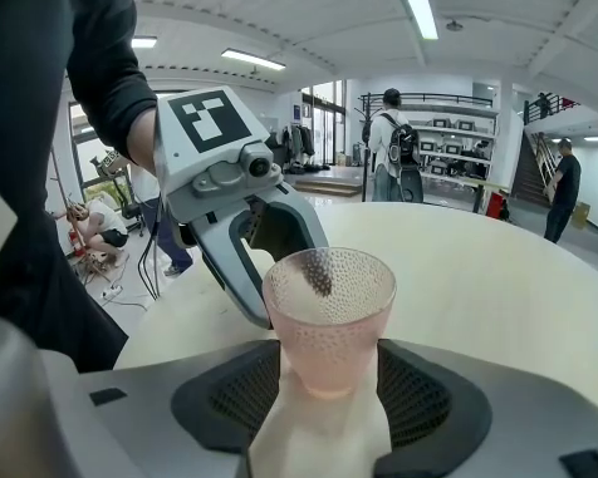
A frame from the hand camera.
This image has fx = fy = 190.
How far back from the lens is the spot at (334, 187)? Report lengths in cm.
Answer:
Looks like 474.2 cm.
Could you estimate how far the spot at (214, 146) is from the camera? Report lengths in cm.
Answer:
About 13.5 cm.
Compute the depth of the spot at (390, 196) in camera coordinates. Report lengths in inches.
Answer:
89.3 in, roughly.
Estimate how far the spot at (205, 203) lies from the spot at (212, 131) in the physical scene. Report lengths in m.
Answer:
My estimate is 0.058 m.
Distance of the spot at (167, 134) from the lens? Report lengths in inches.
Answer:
Approximately 4.8 in.
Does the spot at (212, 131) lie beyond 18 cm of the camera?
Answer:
nope
